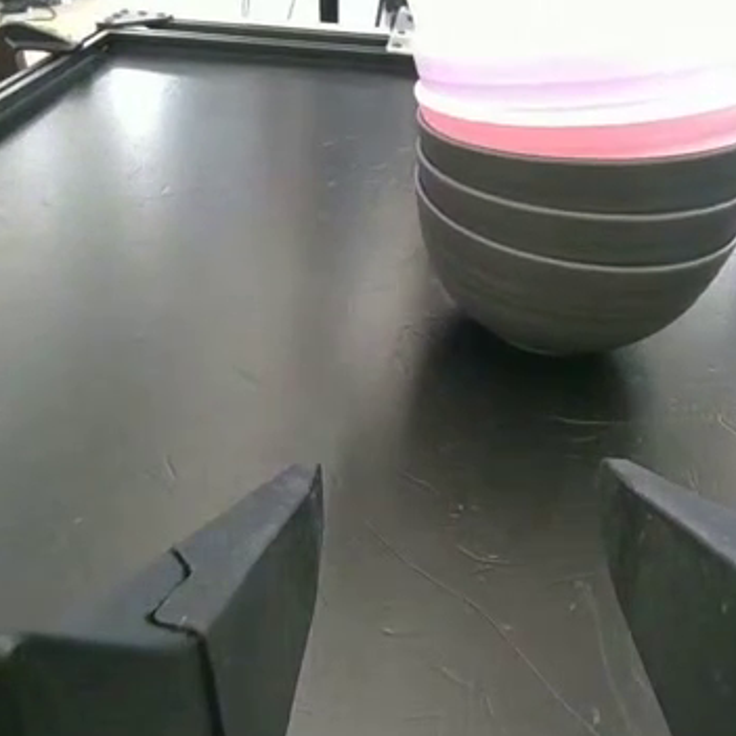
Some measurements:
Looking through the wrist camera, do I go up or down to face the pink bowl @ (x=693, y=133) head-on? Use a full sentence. Aiming the end effector at the pink bowl @ (x=693, y=133) requires, in the camera image, a move up.
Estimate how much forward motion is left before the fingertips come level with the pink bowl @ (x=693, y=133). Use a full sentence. Ignoring sideways offset, the pink bowl @ (x=693, y=133) is ahead of the fingertips along the gripper's axis by 144 millimeters.
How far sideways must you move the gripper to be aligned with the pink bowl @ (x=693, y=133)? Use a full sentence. The left/right gap between the gripper fingers and the pink bowl @ (x=693, y=133) measures 87 millimeters to the right.
